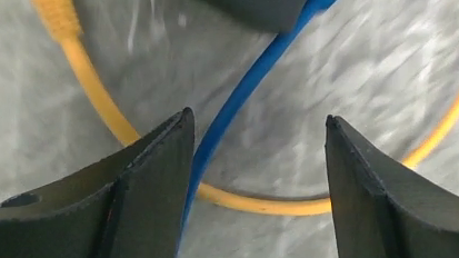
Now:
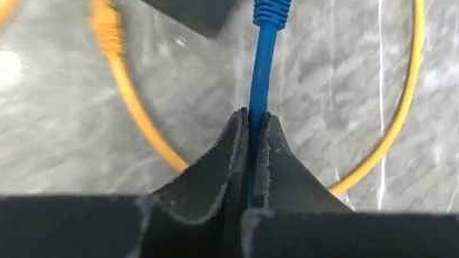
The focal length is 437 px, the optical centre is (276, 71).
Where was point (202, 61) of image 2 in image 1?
[212, 49]
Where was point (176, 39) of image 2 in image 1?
[178, 17]
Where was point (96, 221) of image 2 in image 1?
on the gripper
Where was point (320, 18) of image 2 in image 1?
out of view
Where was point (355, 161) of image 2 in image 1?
hidden
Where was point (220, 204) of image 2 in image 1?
on the gripper
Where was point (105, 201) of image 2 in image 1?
on the gripper
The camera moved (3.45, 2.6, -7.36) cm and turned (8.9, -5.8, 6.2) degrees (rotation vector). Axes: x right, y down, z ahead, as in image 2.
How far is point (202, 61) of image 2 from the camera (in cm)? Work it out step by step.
In image 1: (212, 49)
Lens distortion: small
With the camera's turn undone = (212, 49) rotated by (-8.9, 5.8, -6.2) degrees = (258, 122)
Parallax in y = 122 − 61 = 61 px
Pixels from centre = 122 − 71 = 51 px
Depth = (focal length × move down − pixels from centre × move ahead) / parallax = (437 × 2.6 − 51 × (-7.36)) / 61 = (1136.2 − (-375.36)) / 61 = 1511.56 / 61 = 24.8 cm
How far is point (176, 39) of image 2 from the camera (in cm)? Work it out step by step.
In image 1: (178, 17)
Lens distortion: small
With the camera's turn undone = (178, 17) rotated by (-8.9, 5.8, -6.2) degrees = (222, 94)
Parallax in y = 94 − 39 = 55 px
Pixels from centre = 94 − 71 = 23 px
Depth = (focal length × move down − pixels from centre × move ahead) / parallax = (437 × 2.6 − 23 × (-7.36)) / 55 = (1136.2 − (-169.28)) / 55 = 1305.48 / 55 = 23.7 cm
